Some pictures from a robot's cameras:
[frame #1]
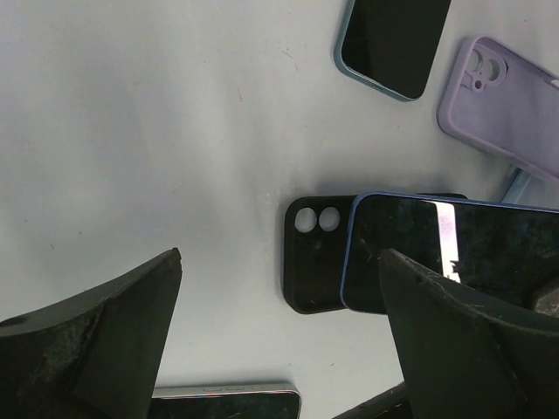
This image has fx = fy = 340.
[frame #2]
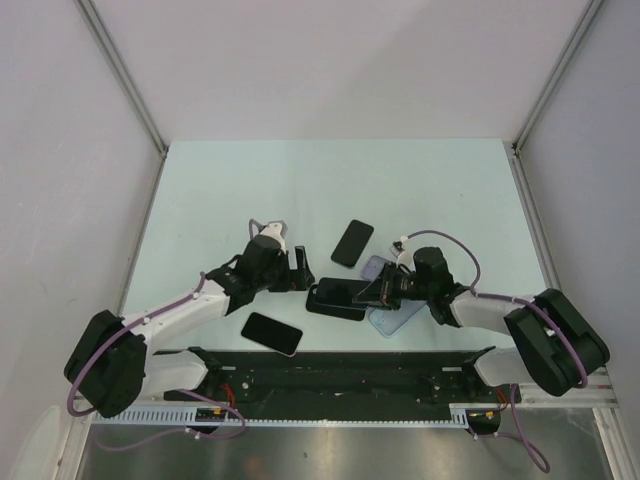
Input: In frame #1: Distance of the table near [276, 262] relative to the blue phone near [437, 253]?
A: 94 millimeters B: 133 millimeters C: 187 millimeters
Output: A: 94 millimeters
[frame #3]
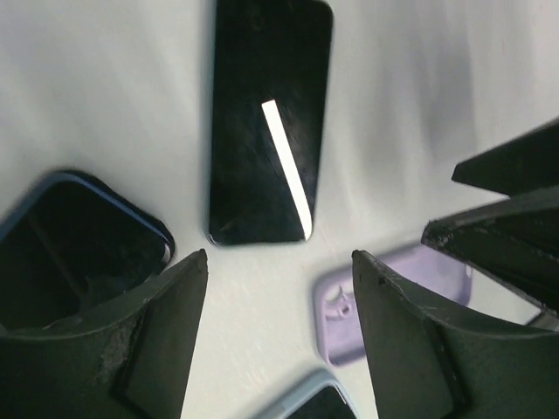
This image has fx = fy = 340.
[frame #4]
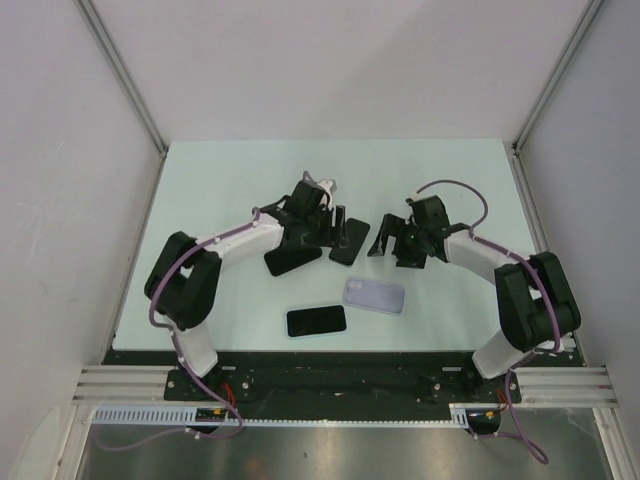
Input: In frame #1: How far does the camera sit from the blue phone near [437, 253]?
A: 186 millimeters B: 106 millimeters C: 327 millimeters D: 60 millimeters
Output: A: 186 millimeters
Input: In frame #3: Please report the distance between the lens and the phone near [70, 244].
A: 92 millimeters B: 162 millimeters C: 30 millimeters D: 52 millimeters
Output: B: 162 millimeters
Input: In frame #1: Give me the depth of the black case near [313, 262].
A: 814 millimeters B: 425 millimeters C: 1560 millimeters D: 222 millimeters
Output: D: 222 millimeters
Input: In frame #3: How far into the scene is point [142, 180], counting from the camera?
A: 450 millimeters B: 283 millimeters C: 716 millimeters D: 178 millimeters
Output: D: 178 millimeters
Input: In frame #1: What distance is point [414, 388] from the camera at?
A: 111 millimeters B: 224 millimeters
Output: A: 111 millimeters
